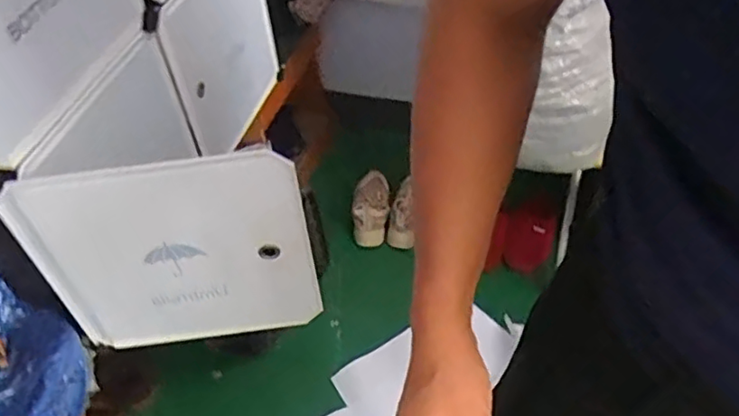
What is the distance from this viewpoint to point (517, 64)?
0.438 meters

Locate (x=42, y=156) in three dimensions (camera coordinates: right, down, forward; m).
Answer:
(-0.406, -0.064, 0.761)

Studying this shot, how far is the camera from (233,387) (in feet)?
5.050

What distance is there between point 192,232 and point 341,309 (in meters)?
0.937

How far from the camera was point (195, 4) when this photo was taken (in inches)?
41.47

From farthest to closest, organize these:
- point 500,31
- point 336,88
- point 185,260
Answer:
point 336,88, point 185,260, point 500,31

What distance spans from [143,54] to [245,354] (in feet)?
2.869

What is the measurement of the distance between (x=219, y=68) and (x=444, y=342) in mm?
880

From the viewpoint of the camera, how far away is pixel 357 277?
1.729 metres

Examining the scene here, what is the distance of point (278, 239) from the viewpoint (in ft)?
2.715

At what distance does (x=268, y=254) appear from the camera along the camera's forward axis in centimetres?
84.3

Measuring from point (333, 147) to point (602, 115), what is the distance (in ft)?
3.502

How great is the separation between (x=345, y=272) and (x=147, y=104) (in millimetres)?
864

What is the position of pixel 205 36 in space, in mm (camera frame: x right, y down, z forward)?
(-297, -310, 1112)

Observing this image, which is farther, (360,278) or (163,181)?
(360,278)

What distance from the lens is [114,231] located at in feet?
2.546

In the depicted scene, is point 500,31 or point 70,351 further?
point 70,351

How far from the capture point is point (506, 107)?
0.447 metres

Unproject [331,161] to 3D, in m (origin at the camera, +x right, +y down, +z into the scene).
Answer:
(-0.131, -0.158, 2.090)

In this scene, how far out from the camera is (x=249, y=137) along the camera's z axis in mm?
1485

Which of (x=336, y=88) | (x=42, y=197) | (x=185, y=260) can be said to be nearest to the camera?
(x=42, y=197)

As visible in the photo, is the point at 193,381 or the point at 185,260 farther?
the point at 193,381

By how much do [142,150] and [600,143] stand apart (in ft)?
2.845
